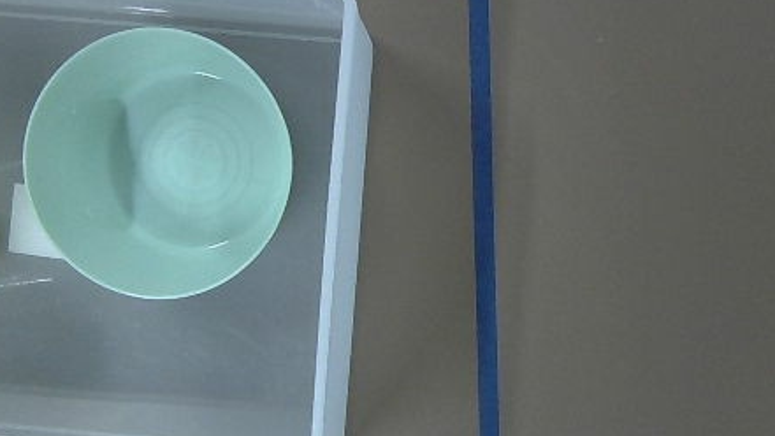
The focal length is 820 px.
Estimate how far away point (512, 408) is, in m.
0.403
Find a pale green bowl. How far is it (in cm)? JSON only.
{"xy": [157, 150], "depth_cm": 40.0}
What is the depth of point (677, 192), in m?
0.396
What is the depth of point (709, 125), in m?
0.394
